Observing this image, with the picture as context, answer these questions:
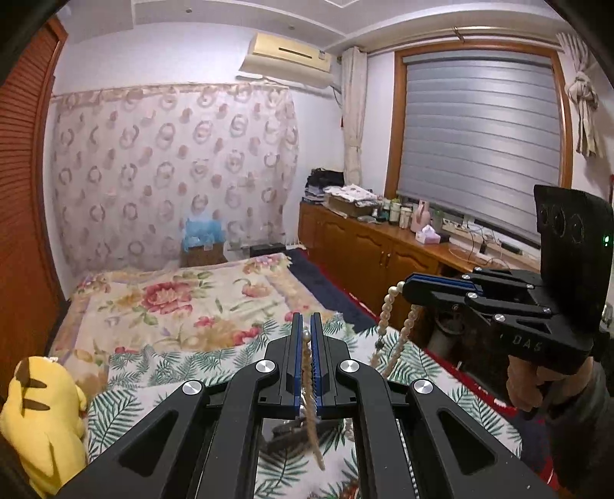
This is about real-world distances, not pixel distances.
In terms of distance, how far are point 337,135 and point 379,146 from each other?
0.551 metres

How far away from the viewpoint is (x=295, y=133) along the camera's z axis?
2.019 m

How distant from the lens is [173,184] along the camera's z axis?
1.662 meters

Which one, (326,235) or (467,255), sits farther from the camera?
(326,235)

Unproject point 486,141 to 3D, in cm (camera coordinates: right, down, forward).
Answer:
(126.2, -83.7, 113.0)

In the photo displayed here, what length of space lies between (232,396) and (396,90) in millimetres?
2307

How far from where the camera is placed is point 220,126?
1.675m

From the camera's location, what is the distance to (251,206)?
2097mm

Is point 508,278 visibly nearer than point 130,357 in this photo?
Yes

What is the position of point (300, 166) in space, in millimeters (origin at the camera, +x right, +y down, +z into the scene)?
(-60, -940, 2207)

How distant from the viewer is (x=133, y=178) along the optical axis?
143.5cm

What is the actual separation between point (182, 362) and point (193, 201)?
1.546 m

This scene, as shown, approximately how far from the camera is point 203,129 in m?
1.610

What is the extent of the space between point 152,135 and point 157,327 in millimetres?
1534

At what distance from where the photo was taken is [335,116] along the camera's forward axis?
2.156 meters

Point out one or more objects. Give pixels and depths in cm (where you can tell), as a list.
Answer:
- long pearl necklace (386, 323)
- wooden cabinet (368, 261): 169.6 cm
- leaf-print cloth (161, 388): 31.3 cm
- yellow plush toy (42, 415)
- floral bedspread (180, 303): 99.5 cm

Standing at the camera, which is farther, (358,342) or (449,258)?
(449,258)

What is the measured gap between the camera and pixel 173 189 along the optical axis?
1680mm
